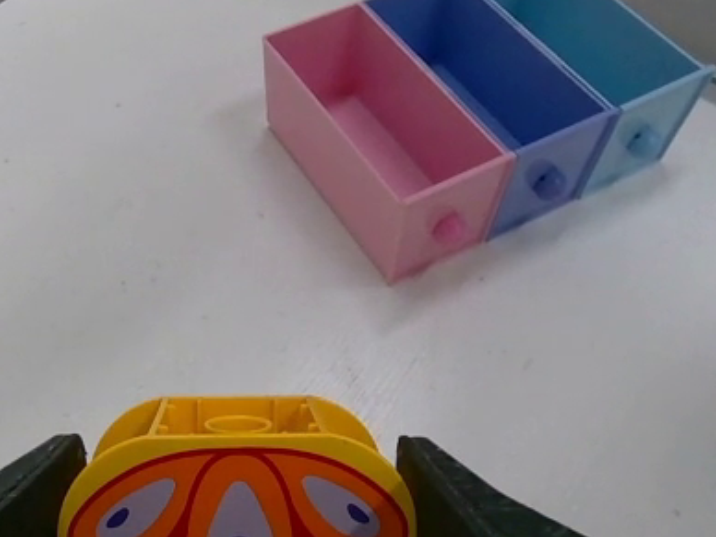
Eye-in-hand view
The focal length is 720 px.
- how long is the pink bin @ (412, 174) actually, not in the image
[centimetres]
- Estimated 18.0 centimetres.
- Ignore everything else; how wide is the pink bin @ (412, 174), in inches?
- Around 3.8 inches across.
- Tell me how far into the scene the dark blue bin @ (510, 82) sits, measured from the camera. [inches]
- Roughly 19.0 inches.
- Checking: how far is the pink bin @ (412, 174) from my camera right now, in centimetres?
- That's 48.6 centimetres.
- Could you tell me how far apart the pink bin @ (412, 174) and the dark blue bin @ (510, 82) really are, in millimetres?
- Around 90 millimetres, point to point.
